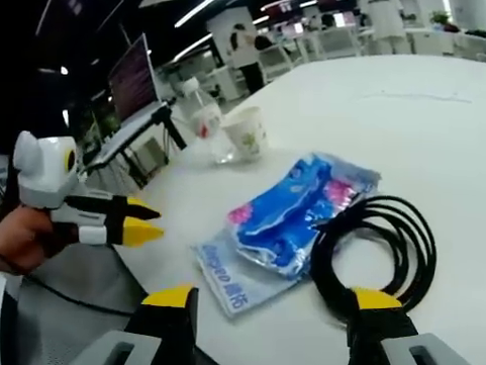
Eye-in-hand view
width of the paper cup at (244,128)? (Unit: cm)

Measured across, the paper cup at (244,128) comes to 6.0 centimetres.

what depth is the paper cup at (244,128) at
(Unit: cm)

The distance between the camera and the paper cup at (244,128) comes out to 34.0 centimetres.

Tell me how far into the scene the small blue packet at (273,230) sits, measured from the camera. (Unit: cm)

In camera coordinates, the small blue packet at (273,230) has a depth of 20.4 centimetres.

